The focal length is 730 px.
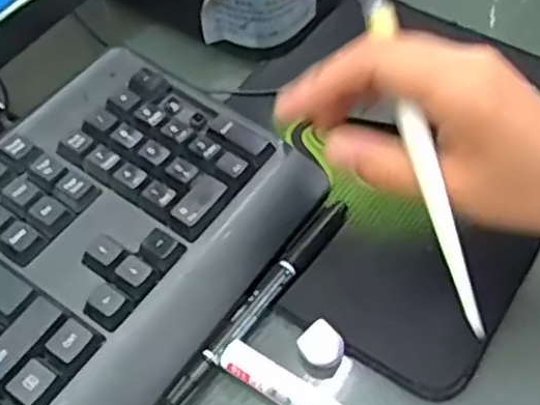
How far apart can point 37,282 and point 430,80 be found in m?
0.209

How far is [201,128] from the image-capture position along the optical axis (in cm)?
41.2

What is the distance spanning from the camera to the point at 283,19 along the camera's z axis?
46.3 centimetres

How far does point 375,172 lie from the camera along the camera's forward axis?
303 millimetres

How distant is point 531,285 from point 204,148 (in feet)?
0.621

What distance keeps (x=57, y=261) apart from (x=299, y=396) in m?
0.135

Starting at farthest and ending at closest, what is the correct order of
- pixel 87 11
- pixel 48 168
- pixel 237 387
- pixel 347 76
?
pixel 87 11
pixel 48 168
pixel 237 387
pixel 347 76

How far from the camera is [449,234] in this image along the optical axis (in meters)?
0.289

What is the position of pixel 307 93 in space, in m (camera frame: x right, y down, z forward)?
(0.016, -0.046, 0.307)

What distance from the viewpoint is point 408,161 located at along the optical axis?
0.297 metres

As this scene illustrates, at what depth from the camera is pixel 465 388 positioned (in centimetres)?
34.9

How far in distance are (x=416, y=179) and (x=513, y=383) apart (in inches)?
4.98

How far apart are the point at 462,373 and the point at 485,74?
150 mm

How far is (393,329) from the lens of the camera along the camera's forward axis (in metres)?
0.364

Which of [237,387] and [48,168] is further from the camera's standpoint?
[48,168]

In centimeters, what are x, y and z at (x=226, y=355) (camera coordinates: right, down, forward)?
(-2.1, 7.4, 35.3)

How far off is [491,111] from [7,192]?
0.245 metres

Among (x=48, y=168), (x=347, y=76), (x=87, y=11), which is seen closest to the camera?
(x=347, y=76)

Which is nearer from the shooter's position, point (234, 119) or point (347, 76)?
point (347, 76)

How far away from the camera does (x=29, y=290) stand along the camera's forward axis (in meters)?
0.353

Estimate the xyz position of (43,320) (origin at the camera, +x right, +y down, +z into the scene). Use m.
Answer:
(-0.106, 0.055, 0.346)

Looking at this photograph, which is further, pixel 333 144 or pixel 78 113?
pixel 78 113

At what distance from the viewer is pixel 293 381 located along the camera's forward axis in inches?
13.57
